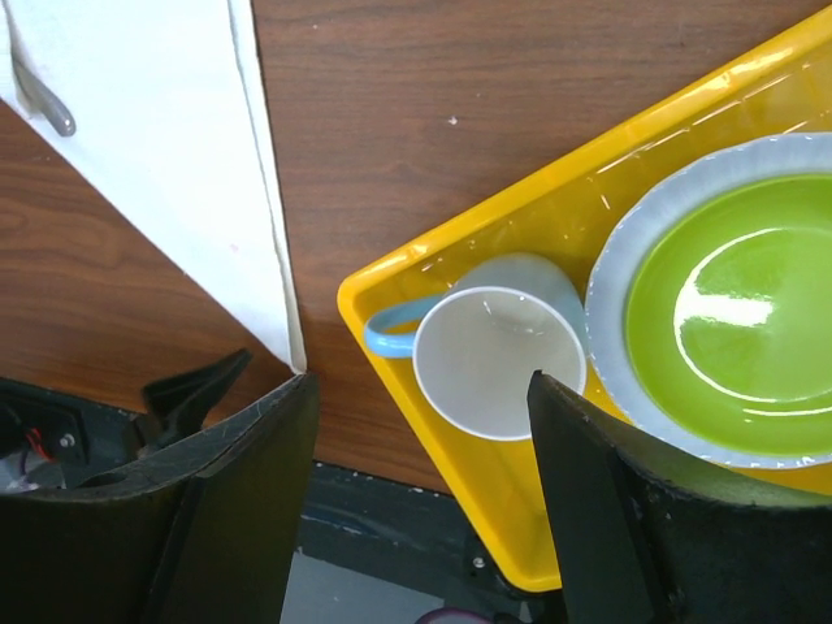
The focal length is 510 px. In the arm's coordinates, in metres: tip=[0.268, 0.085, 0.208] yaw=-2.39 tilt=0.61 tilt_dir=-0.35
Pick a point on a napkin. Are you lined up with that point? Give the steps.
Napkin: pixel (157, 81)
Going straight down, the gripper lands at: (491, 287)
Gap right in the picture ~ -0.261 m
Gap up in the picture ~ 0.109 m
Picture right, in the arm's axes = (cos(yaw), sin(yaw)) = (cos(-2.39), sin(-2.39)) = (-0.731, -0.683)
Picture up, in the arm's axes = (-sin(yaw), cos(yaw)) = (0.683, -0.731)
Move = gap right * picture right + gap up * picture up = -0.261 * (-0.731, -0.683) + 0.109 * (0.683, -0.731) = (0.265, 0.099) m
New position = tip + move = (0.268, 0.085) + (0.265, 0.099) = (0.533, 0.184) m
Distance to move = sqrt(0.265**2 + 0.099**2) = 0.283 m
Lined up (within 0.02 m)? 0.283 >= 0.02, so no
